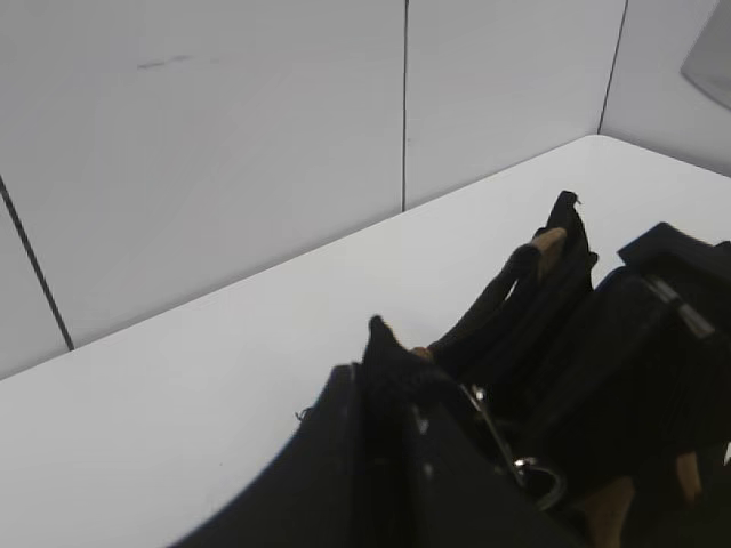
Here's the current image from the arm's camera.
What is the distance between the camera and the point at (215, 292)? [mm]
That's 556 mm.
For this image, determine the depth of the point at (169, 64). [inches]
Roughly 17.4 in from the viewpoint.
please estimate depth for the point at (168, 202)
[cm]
Around 49.8 cm.
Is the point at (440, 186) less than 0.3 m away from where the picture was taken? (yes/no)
No.
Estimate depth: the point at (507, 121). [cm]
The depth is 69.8 cm.
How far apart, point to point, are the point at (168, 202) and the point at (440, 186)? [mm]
They're about 326 mm apart.
